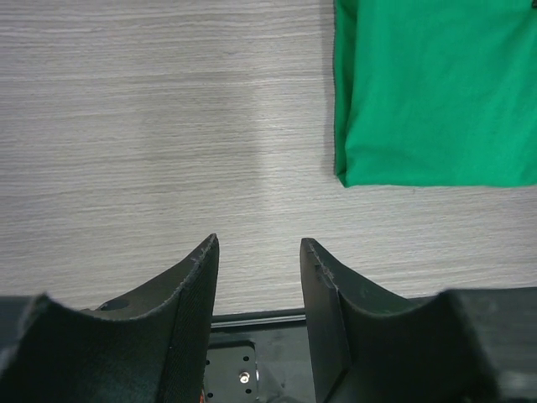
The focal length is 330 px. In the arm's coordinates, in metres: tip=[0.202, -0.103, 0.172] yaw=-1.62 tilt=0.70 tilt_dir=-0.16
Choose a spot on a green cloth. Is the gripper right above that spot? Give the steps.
Green cloth: pixel (435, 77)
Going straight down, the gripper lands at: (248, 190)
Error right in the image ~ 0.169 m
Error up in the image ~ 0.102 m
Image right, in the arm's axes = (cos(yaw), sin(yaw)) = (cos(-1.62), sin(-1.62)) = (-0.049, -0.999)
Image up, in the arm's axes = (-sin(yaw), cos(yaw)) = (0.999, -0.049)
Move = error right * image right + error up * image up = 0.169 * (-0.049, -0.999) + 0.102 * (0.999, -0.049) = (0.094, -0.174) m
Target = tip + move = (0.202, -0.103) + (0.094, -0.174) = (0.296, -0.277) m
Distance to move = sqrt(0.094**2 + (-0.174)**2) = 0.198 m
Lined up (within 0.02 m)? 0.198 >= 0.02, so no
